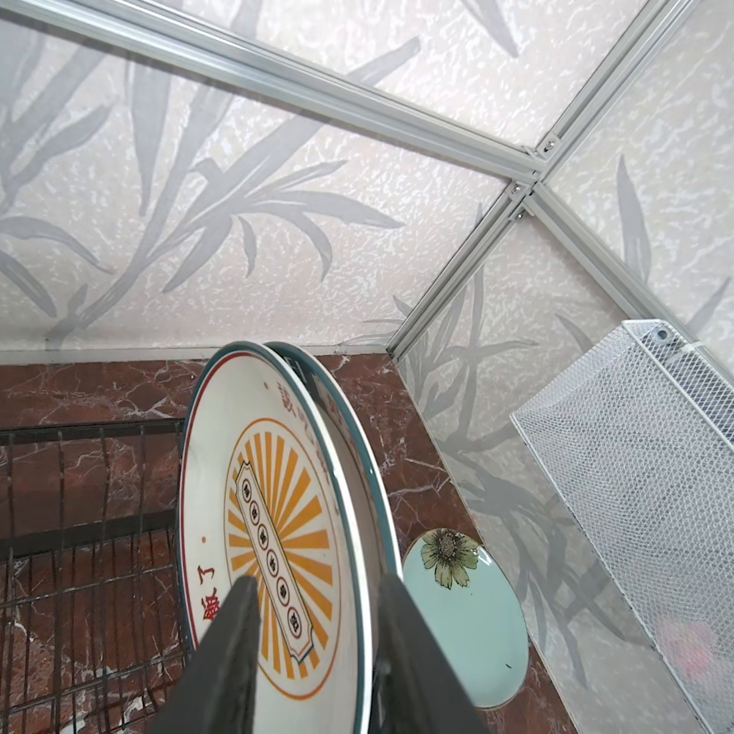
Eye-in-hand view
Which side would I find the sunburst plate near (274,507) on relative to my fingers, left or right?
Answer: left
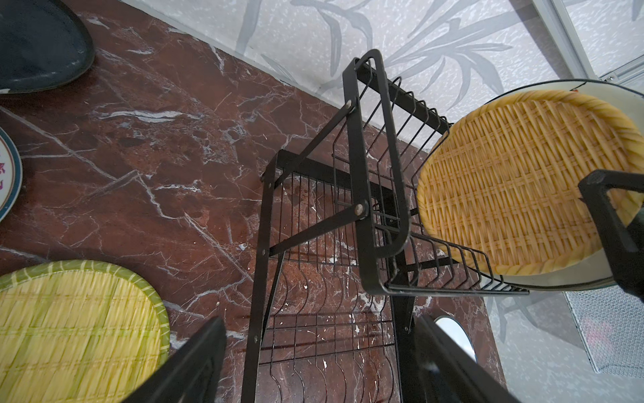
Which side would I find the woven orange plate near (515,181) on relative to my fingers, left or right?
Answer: right
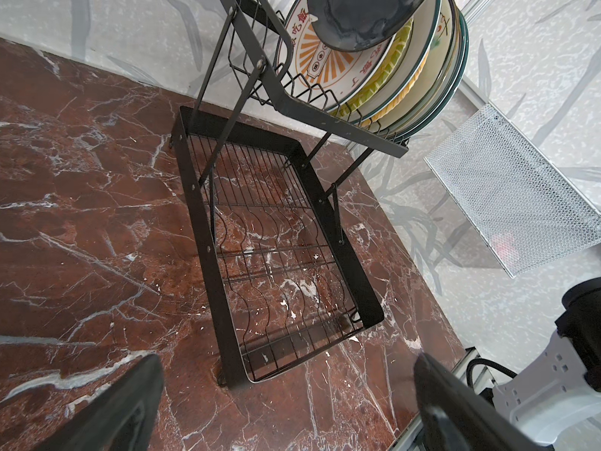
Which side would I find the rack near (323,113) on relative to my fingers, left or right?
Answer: right
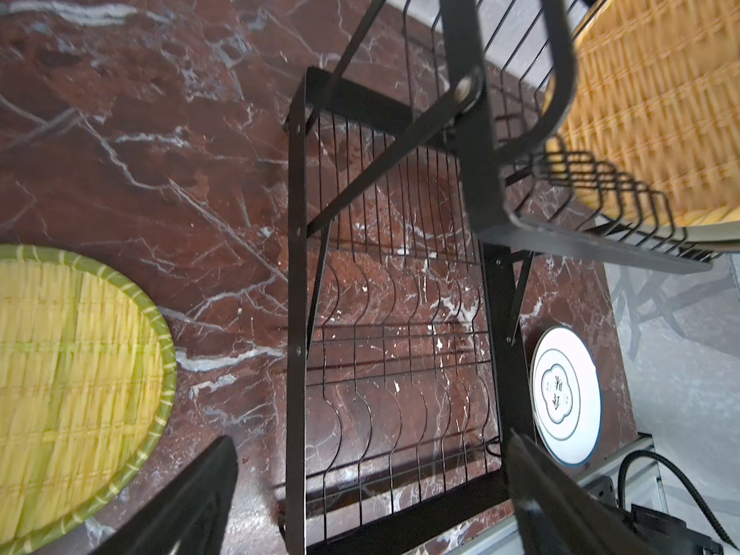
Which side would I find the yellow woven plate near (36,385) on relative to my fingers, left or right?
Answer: left
